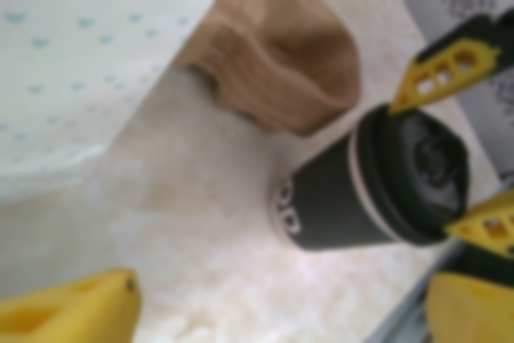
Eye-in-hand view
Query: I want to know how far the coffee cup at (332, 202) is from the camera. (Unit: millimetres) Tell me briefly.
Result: About 207 millimeters.
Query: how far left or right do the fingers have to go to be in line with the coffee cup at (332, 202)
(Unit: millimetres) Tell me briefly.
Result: Estimate: 28 millimeters to the right.
